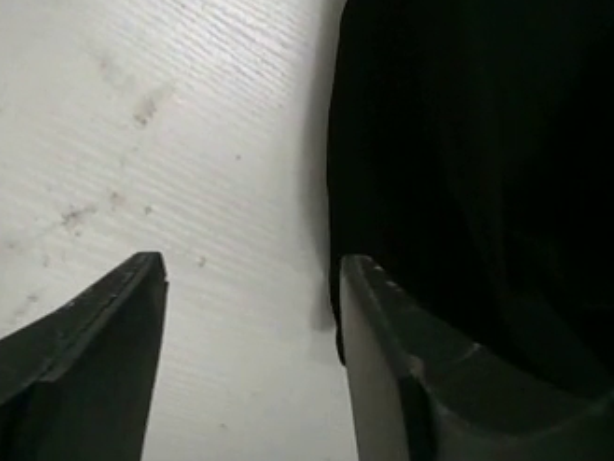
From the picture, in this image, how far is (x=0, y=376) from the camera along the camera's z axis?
0.273 feet

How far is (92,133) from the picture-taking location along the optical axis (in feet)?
0.85

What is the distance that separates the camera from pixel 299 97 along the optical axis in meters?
0.29

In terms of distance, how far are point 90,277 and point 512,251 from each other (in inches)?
6.05

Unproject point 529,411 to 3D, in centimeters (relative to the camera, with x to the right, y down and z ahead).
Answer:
(2.1, 1.7, 7.2)

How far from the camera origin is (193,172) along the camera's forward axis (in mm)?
280

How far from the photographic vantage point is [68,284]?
0.27 m

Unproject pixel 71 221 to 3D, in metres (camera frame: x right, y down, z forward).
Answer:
(-0.085, -0.004, 0.263)

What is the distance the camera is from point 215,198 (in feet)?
0.94

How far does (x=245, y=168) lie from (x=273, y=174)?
0.01 m

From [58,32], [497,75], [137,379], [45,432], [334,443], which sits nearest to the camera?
[45,432]

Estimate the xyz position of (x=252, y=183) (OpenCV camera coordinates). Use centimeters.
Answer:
(-2.2, -1.9, 29.2)

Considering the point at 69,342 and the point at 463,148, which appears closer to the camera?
the point at 69,342

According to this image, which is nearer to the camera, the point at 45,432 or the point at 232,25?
the point at 45,432

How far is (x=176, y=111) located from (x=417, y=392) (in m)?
0.21

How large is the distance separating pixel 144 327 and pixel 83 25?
0.15 m

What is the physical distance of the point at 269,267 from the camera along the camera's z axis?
303 millimetres

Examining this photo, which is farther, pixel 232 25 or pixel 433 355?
pixel 232 25

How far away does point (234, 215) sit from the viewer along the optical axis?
291 millimetres

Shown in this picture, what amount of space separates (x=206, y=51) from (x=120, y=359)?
0.18m

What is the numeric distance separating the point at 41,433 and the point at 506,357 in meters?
0.23

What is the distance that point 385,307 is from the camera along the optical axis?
0.374ft

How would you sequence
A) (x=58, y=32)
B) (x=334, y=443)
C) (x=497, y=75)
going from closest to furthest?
(x=58, y=32) → (x=497, y=75) → (x=334, y=443)
